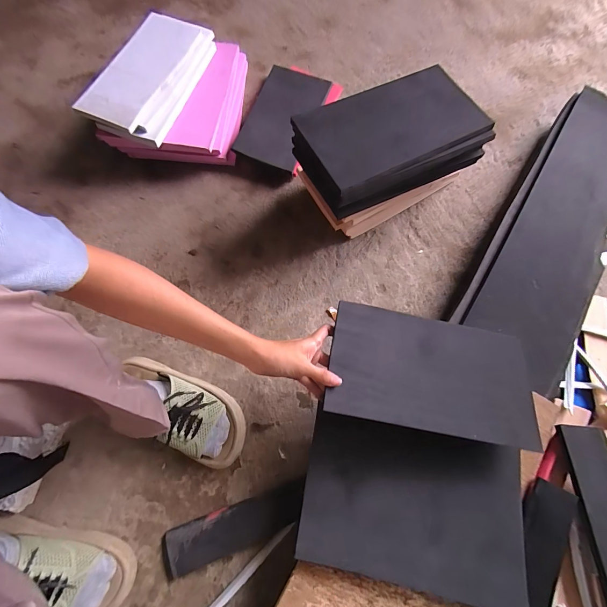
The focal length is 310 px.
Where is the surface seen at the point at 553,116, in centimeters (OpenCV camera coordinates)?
(59.6, -44.7, 74.1)

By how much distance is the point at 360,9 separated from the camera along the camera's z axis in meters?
0.876

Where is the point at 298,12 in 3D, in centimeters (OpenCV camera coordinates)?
(-1.2, -79.4, 84.7)

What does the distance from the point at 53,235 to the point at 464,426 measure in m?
0.481

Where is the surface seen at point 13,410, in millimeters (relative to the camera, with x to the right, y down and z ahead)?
(-180, 67, 193)

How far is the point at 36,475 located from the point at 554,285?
80.7cm

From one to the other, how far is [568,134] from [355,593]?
0.905 metres

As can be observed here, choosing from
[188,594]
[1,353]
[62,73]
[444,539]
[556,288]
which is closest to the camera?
[1,353]

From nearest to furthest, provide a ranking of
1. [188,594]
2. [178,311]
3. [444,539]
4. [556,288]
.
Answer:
[178,311] → [444,539] → [188,594] → [556,288]

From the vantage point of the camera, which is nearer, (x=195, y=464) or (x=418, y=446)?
(x=418, y=446)

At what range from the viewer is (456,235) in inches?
25.13

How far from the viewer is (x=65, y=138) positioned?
0.671 metres

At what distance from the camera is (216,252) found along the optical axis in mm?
611

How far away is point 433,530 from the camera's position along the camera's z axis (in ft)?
1.299

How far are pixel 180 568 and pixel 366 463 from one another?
0.314 m

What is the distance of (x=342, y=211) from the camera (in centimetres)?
50.1

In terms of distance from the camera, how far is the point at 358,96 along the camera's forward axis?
0.498 m

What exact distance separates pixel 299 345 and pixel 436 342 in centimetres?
19.4

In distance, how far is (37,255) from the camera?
239mm

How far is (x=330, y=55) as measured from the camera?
801mm

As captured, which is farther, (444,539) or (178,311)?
(444,539)

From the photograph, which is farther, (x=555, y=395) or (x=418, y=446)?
(x=555, y=395)

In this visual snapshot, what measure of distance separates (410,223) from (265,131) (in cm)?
35.9
